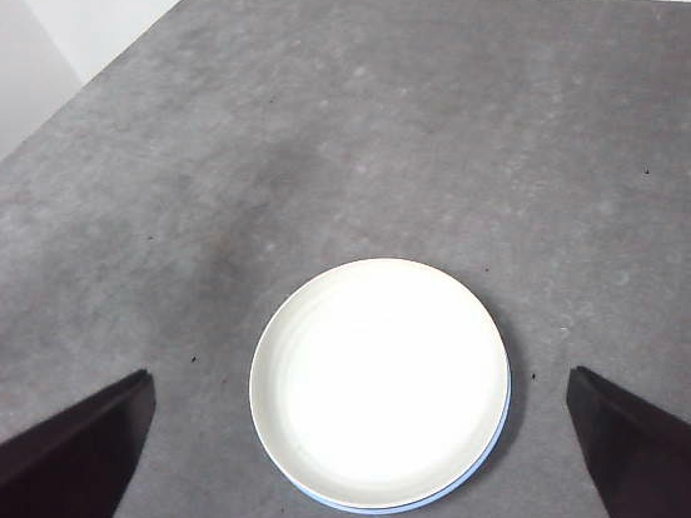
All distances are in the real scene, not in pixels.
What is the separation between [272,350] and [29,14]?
127.4 centimetres

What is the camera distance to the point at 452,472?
1.307 ft

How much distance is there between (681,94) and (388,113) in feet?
1.00

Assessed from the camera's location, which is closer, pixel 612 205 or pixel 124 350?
pixel 612 205

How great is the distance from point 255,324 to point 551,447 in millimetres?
273

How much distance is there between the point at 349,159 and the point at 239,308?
8.25 inches

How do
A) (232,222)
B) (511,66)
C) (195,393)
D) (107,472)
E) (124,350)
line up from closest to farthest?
1. (107,472)
2. (195,393)
3. (124,350)
4. (232,222)
5. (511,66)

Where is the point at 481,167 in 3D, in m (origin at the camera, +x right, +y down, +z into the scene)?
(0.140, -0.095, 0.576)

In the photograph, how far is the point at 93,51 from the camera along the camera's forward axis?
4.489 feet

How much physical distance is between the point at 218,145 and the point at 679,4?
0.57 meters

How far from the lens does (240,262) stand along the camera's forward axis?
1.899 feet

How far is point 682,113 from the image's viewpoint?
55.2 cm

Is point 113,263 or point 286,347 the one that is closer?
point 286,347

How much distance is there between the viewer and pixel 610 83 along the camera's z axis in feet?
1.97

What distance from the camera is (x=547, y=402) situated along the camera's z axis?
42.4 cm

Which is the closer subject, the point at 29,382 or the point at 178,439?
the point at 178,439

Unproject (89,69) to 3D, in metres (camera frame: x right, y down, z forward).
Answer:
(-0.645, -0.479, 1.443)

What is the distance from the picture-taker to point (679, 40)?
2.011 ft

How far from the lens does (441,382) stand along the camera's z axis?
45.0cm

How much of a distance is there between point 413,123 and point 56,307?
17.07 inches

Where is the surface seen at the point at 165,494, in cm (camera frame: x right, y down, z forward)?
(-14.2, 18.7, 45.5)

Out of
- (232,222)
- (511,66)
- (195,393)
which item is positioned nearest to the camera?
(195,393)

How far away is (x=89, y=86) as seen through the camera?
2.811ft
